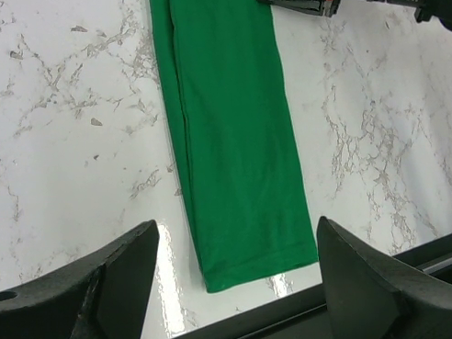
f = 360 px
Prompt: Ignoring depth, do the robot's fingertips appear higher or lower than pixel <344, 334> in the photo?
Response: higher

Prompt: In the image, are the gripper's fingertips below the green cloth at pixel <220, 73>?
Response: yes

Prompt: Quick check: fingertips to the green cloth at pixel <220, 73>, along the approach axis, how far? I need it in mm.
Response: 269 millimetres

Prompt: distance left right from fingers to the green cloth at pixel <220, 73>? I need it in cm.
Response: left by 1.8 centimetres

